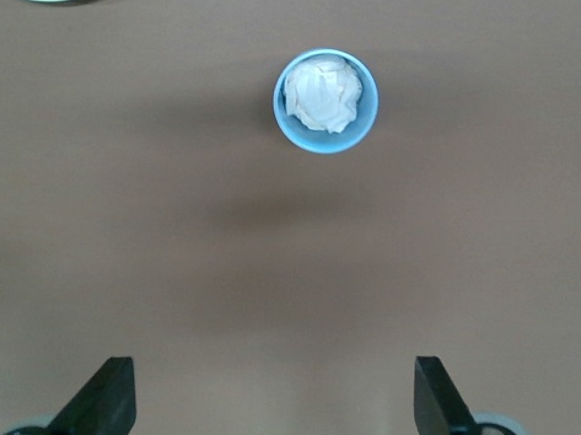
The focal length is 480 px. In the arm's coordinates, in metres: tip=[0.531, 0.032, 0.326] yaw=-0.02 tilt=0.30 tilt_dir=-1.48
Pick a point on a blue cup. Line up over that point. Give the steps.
Blue cup: at (317, 141)
Going straight down, the gripper lands at: (283, 124)
Offset right in the image ≈ 0.029 m
Offset up in the image ≈ 0.005 m (measured parallel to the ground, though from here the point appears below the landing spot)
Image right, in the arm's axes = (cos(yaw), sin(yaw)) = (cos(-0.02), sin(-0.02)) = (1.000, -0.020)
Image up, in the arm's axes = (-sin(yaw), cos(yaw)) = (0.020, 1.000)
Move = offset right × image right + offset up × image up = 0.029 × (1.000, -0.020) + 0.005 × (0.020, 1.000) = (0.029, 0.004) m
Goal = tip + move = (0.531, 0.032) + (0.029, 0.004) = (0.560, 0.036) m
Distance to move = √(0.029² + 0.004²) = 0.029 m
Lined up to begin with (within 0.02 m)? 0.029 ≥ 0.02, so no
